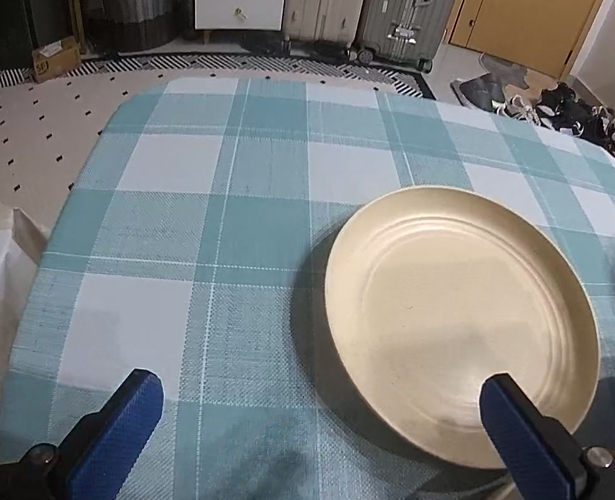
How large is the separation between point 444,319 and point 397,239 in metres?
0.073

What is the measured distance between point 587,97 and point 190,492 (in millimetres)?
3239

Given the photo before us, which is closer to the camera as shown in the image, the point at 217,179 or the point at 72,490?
the point at 72,490

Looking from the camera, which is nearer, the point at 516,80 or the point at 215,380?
the point at 215,380

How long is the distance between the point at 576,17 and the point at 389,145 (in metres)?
2.825

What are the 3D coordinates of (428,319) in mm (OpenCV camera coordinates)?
(88, 50, 264)

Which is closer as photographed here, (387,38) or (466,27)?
(387,38)

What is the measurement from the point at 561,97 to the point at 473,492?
227.7 cm

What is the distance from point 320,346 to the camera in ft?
0.812

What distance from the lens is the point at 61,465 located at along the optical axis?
61 millimetres

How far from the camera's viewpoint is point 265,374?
231 millimetres

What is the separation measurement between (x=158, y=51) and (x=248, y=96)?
1.600m

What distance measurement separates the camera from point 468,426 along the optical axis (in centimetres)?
21.6

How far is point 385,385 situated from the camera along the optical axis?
0.750ft

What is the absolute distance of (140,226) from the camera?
28.7cm

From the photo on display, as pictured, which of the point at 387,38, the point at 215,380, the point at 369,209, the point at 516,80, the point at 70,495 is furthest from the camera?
the point at 516,80

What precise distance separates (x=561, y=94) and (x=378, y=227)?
222.6cm

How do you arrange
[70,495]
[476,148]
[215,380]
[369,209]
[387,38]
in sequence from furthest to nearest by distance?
[387,38]
[476,148]
[369,209]
[215,380]
[70,495]

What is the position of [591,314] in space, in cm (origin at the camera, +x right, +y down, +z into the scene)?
(23.3, 5.2, 24.7)

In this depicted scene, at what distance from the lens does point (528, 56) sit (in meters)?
2.173

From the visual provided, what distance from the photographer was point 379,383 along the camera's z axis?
8.94 inches

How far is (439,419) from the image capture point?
0.219 m

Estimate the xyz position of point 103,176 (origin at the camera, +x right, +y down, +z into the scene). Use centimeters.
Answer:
(-19.0, -6.9, 31.5)
